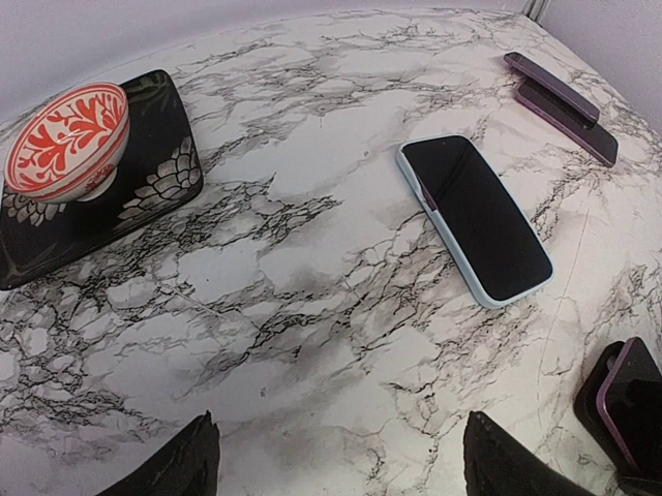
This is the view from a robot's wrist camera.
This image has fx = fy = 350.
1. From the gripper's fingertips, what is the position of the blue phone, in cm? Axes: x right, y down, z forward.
(11.4, -5.6, 13.9)
